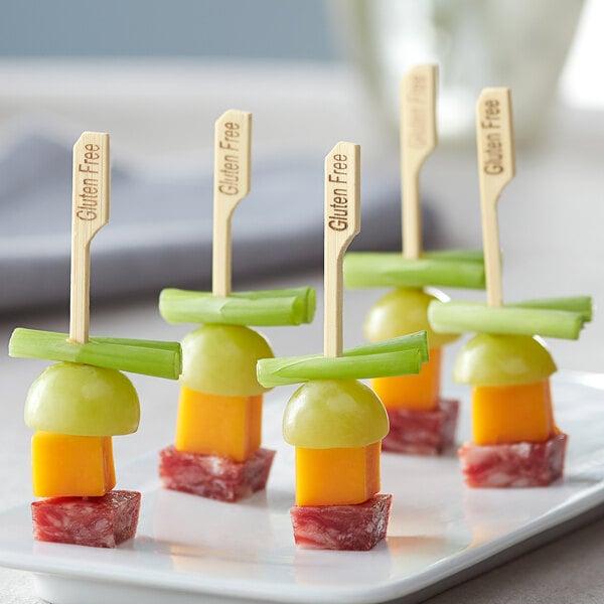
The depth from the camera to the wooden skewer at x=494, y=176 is 47.7 centimeters.
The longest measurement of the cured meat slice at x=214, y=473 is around 2.5 centimeters.
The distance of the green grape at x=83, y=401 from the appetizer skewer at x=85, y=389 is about 0.3 centimeters.
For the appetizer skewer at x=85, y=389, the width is 3.1 centimeters.
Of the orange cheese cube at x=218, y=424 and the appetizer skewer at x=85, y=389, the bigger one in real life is the appetizer skewer.
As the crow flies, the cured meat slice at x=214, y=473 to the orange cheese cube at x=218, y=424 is 1.2 centimeters.
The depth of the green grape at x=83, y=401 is 42.6 centimeters.
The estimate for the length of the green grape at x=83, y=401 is 2.3 centimeters.
